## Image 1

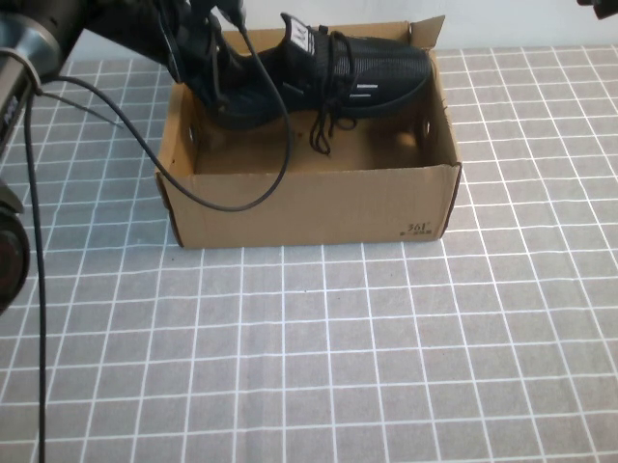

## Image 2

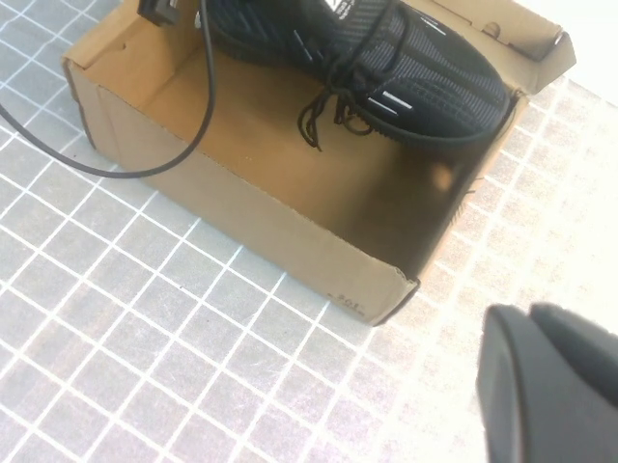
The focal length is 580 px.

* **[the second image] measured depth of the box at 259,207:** 17.8 inches
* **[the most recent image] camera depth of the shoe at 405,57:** 18.9 inches
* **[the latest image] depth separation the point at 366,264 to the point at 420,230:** 6.4 inches
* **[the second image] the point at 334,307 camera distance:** 20.9 inches
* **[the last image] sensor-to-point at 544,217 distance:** 23.6 inches
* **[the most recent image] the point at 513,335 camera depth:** 4.0 inches
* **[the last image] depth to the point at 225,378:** 19.5 inches
